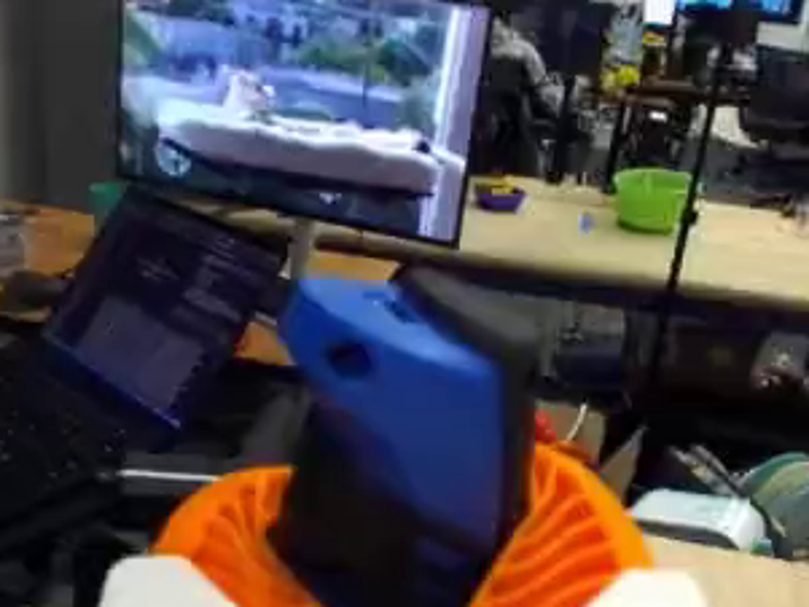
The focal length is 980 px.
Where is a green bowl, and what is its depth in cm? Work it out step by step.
Location: (651, 189)
Opposite edges: (616, 201), (686, 201)
Size in the image = 686 - 616 = 70 px
Actual size ≈ 17.6 cm
Depth = focal length · actual size / size in the image = 980 · 17.6 / 70 = 246.4 cm
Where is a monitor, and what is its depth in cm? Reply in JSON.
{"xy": [299, 81], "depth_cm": 155.8}
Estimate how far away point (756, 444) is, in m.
2.135
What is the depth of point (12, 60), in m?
3.419
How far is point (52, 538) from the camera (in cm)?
80.8
